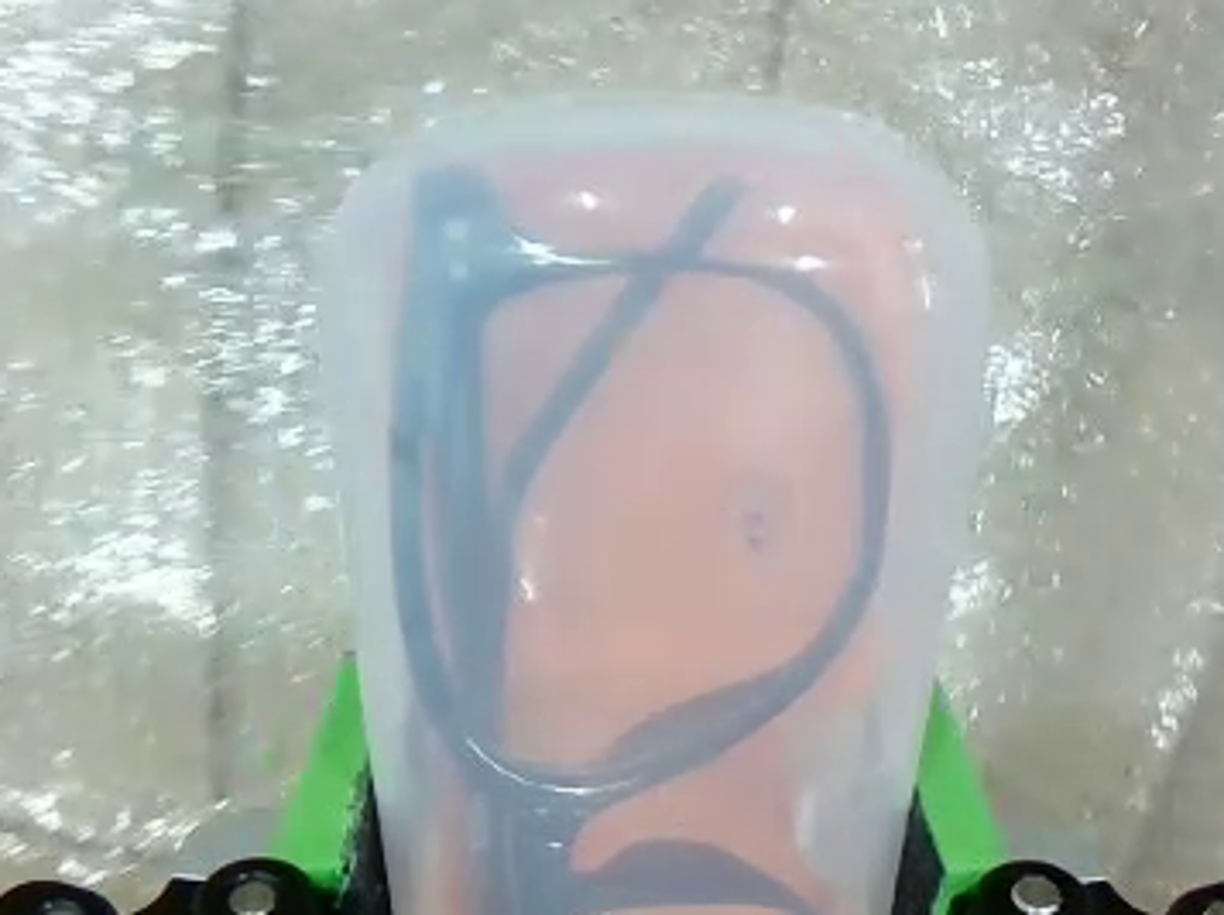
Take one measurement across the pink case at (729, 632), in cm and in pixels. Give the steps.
Physical size ≈ 5.5 cm
Edges: (361, 632), (937, 632)
Apparent size = 937 - 361 = 576 px
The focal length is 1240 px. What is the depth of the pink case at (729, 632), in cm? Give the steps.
Distance from the camera = focal length · physical size / apparent size = 1240 · 5.5 / 576 = 11.8 cm
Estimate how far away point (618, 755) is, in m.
0.12
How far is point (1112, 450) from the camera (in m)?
0.23
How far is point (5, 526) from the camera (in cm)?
23.7
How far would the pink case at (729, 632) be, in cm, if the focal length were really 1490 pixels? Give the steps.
Distance from the camera = focal length · physical size / apparent size = 1490 · 5.5 / 576 = 14.2 cm
